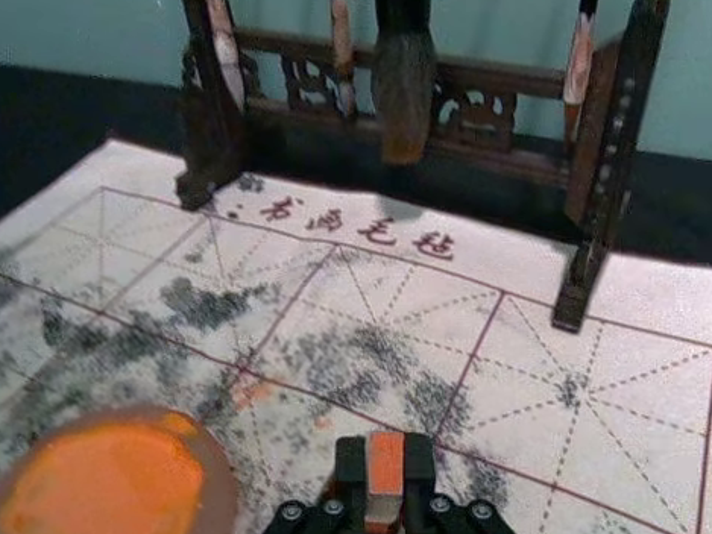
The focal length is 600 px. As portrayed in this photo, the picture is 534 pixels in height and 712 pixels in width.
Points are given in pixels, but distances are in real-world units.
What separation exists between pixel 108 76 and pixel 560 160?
1.564 ft

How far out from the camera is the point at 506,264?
0.326 metres

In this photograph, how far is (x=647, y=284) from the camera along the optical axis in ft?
1.002

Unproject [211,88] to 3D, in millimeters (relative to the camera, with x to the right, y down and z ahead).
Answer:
(-92, -114, 378)

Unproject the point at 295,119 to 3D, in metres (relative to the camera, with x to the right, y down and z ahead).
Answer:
(-0.037, -0.090, 0.364)

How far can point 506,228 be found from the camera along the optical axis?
349 millimetres

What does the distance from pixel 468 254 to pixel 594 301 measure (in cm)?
7.1

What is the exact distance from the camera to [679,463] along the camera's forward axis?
0.235m

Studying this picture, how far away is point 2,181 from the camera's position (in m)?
0.456

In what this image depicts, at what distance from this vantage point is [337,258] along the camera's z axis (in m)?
0.344

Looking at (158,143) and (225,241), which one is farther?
(158,143)

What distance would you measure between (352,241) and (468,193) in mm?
83

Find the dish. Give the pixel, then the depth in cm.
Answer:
[103,510], 22.7 cm

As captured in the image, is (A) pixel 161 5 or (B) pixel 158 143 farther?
(A) pixel 161 5

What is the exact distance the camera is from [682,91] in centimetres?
36.5

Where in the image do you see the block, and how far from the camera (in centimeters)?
(386, 464), 15.6 centimeters

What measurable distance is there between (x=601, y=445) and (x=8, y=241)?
0.376 m

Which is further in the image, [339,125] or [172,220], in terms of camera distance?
[172,220]

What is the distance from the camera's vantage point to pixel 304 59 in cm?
33.6
